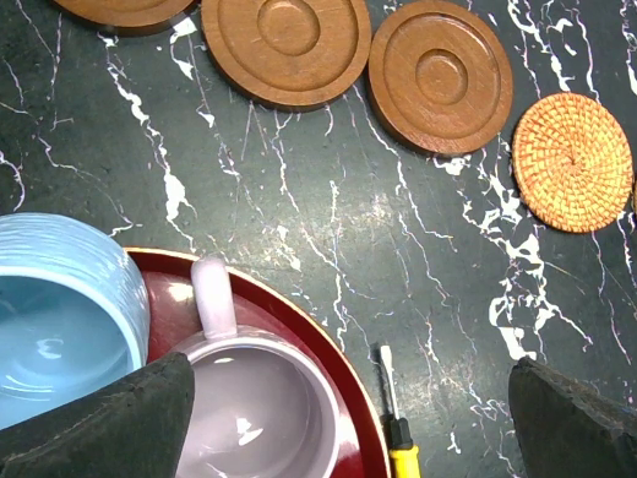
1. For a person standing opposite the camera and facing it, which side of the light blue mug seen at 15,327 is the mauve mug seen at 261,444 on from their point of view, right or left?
Left
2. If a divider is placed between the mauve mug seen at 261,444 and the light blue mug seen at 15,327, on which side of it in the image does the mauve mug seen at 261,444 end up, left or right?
Right
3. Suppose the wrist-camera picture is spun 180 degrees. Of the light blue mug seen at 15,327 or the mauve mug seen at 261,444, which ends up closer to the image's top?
The mauve mug
